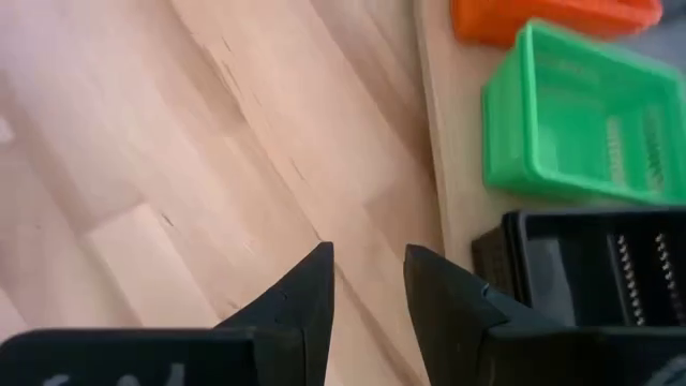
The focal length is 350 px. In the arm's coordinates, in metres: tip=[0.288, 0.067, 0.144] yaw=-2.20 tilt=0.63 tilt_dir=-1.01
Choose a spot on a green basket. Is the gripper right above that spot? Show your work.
Green basket: at (584, 132)
Going straight down, the gripper lands at: (298, 264)
Offset right in the image ≈ 0.254 m
Offset up in the image ≈ 0.119 m
Image right, in the arm's axes = (cos(yaw), sin(yaw)) = (cos(-2.20), sin(-2.20)) = (-0.589, -0.808)
Image up, in the arm's axes = (-sin(yaw), cos(yaw)) = (0.808, -0.589)
Move = offset right · image right + offset up · image up = 0.254 · (-0.589, -0.808) + 0.119 · (0.808, -0.589) = (-0.053, -0.275) m
Target = tip + move = (0.288, 0.067) + (-0.053, -0.275) = (0.235, -0.208) m
Length of the move = √((-0.053)² + (-0.275)²) = 0.280 m
Lined up (within 0.02 m)? 0.280 ≥ 0.02, so no
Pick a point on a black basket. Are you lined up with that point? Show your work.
Black basket: at (586, 263)
Going straight down, the gripper lands at: (298, 264)
Offset right in the image ≈ 0.193 m
Offset up in the image ≈ 0.001 m
Image right, in the arm's axes = (cos(yaw), sin(yaw)) = (cos(-2.20), sin(-2.20)) = (-0.589, -0.808)
Image up, in the arm's axes = (-sin(yaw), cos(yaw)) = (0.808, -0.589)
Move = offset right · image right + offset up · image up = 0.193 · (-0.589, -0.808) + 0.001 · (0.808, -0.589) = (-0.113, -0.157) m
Target = tip + move = (0.288, 0.067) + (-0.113, -0.157) = (0.175, -0.090) m
Length of the move = √((-0.113)² + (-0.157)²) = 0.193 m
Lined up (within 0.02 m)? 0.193 ≥ 0.02, so no
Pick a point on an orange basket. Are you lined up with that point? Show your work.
Orange basket: at (489, 20)
Going straight down, the gripper lands at: (298, 264)
Offset right in the image ≈ 0.133 m
Offset up in the image ≈ 0.185 m
Image right, in the arm's axes = (cos(yaw), sin(yaw)) = (cos(-2.20), sin(-2.20)) = (-0.589, -0.808)
Image up, in the arm's axes = (-sin(yaw), cos(yaw)) = (0.808, -0.589)
Move = offset right · image right + offset up · image up = 0.133 · (-0.589, -0.808) + 0.185 · (0.808, -0.589) = (0.071, -0.216) m
Target = tip + move = (0.288, 0.067) + (0.071, -0.216) = (0.359, -0.149) m
Length of the move = √(0.071² + (-0.216)²) = 0.227 m
Lined up (within 0.02 m)? 0.227 ≥ 0.02, so no
